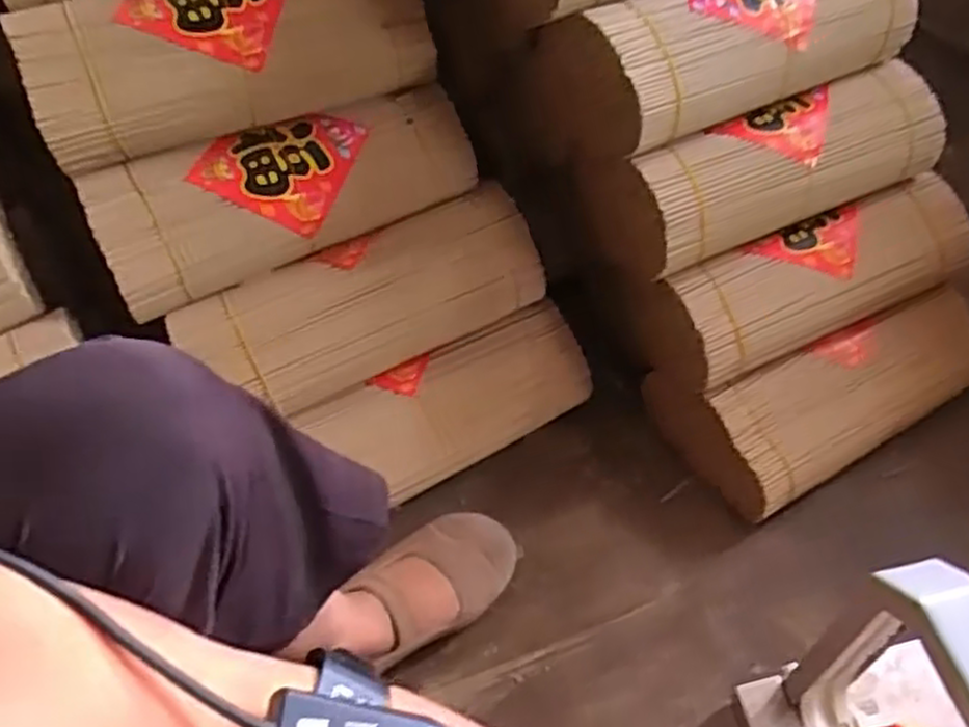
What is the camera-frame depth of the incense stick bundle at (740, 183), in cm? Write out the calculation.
Opposite edges: (587, 240), (942, 110)
Real size parallel to the image plane ≈ 35.5 cm
Size in pixels = √((942 - 587)² + (240 - 110)²) = 378 px
Focal length ≈ 780 px
Distance = focal length · real size / size in pixels = 780 · 35.5 / 378 = 73.3 cm
